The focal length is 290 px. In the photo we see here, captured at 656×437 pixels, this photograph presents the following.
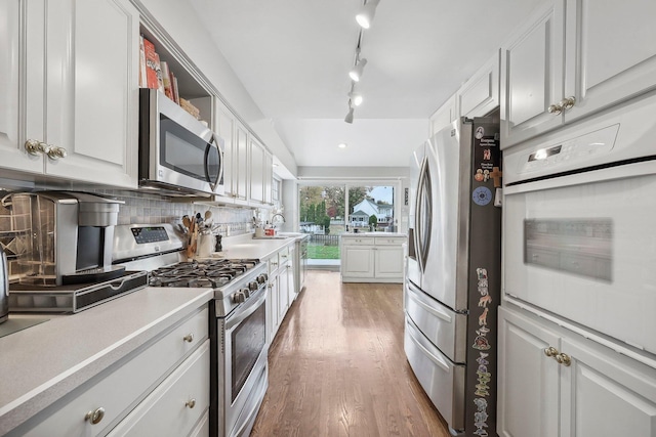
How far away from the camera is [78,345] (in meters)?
0.68

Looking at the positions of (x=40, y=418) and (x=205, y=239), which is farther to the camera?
(x=205, y=239)

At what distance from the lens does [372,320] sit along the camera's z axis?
131 inches

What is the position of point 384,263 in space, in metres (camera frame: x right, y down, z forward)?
(1.01, 0.80, 5.23)

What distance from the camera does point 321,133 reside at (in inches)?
187

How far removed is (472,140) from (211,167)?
5.02 ft

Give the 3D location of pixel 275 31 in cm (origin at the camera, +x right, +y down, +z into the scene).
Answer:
(-32, -114, 179)

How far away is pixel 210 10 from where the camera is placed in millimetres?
1628

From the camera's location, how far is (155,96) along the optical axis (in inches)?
49.4

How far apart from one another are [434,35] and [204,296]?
1.93 m

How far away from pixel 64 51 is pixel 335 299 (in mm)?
3858

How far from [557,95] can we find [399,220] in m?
5.40

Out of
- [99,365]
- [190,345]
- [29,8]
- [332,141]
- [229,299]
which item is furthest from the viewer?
[332,141]

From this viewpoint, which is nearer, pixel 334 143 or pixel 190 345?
pixel 190 345

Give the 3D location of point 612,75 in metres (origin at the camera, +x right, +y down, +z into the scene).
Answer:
(0.87, -0.44, 0.90)

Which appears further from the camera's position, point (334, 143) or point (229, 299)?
point (334, 143)

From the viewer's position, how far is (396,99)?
274cm

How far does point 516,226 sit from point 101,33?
72.3 inches

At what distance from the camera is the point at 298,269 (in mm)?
4230

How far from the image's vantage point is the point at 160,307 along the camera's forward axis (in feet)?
3.16

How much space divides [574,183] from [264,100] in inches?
101

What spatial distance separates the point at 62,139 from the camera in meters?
0.87

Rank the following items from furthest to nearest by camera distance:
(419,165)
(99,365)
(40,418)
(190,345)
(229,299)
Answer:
1. (419,165)
2. (229,299)
3. (190,345)
4. (99,365)
5. (40,418)
